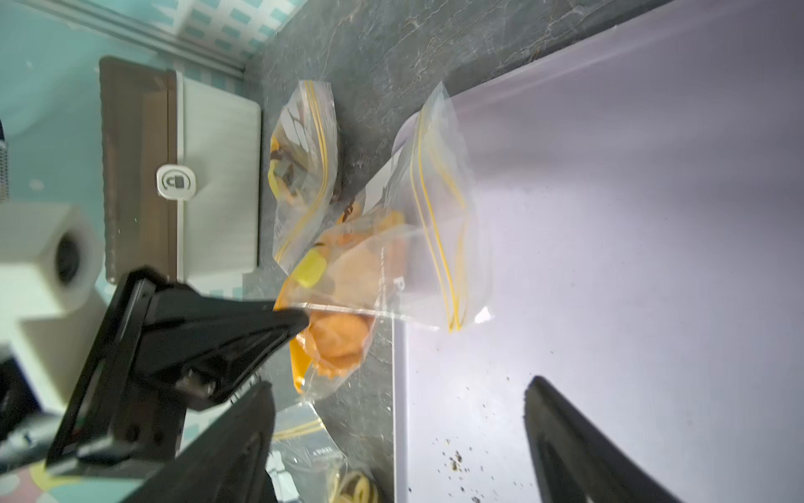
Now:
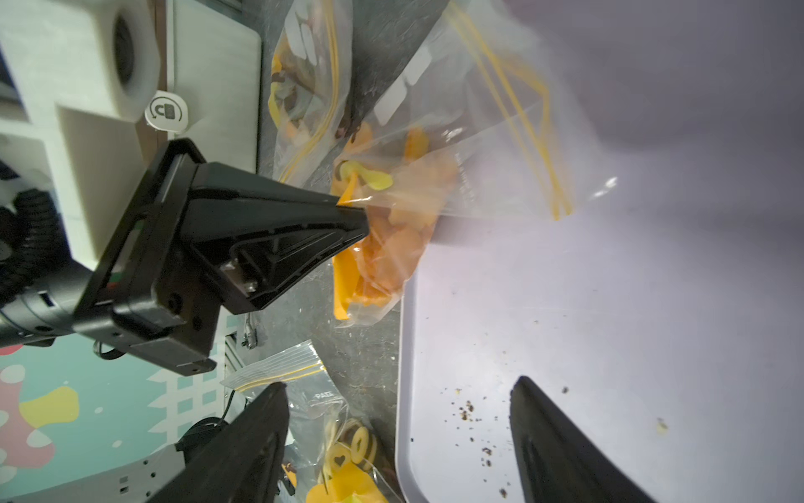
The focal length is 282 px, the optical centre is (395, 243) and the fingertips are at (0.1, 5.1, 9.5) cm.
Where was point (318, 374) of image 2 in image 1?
[318, 431]
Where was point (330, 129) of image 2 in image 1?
[323, 203]
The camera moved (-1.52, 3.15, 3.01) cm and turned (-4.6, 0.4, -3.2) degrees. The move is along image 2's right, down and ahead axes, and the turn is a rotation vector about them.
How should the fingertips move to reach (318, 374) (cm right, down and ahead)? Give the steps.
In image 1: (318, 431)
Lens distortion: small, but non-square pixels can throw off triangulation
Depth ≈ 24.5 cm
Right of the camera ≈ -6.7 cm
Down from the camera ≈ 10.7 cm
Offset = (right, down, depth) - fingertips = (-6.7, 10.7, 24.5) - (0.1, 5.1, 9.5) = (-6.8, 5.6, 15.0) cm
Between the fingers? no
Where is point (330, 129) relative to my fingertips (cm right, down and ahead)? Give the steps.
In image 1: (323, 203)
Lens distortion: small, but non-square pixels can throw off triangulation
Depth ≈ 24.7 cm
Right of the camera ≈ -5.7 cm
Down from the camera ≈ -9.3 cm
Offset = (right, down, depth) - fingertips = (-5.7, -9.3, 24.7) - (0.1, 5.1, 9.5) = (-5.8, -14.4, 15.2) cm
Between the fingers? no
